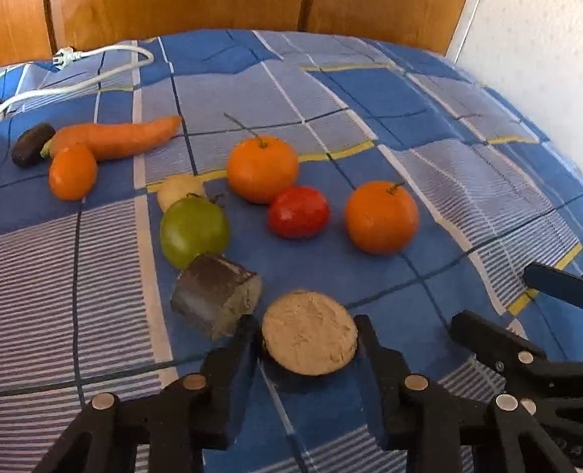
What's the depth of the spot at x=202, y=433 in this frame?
62 millimetres
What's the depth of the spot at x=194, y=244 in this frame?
130 millimetres
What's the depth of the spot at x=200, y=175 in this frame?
187 millimetres
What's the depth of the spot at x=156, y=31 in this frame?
342 millimetres
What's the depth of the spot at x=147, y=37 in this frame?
343 millimetres
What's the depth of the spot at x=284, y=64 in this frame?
291 millimetres
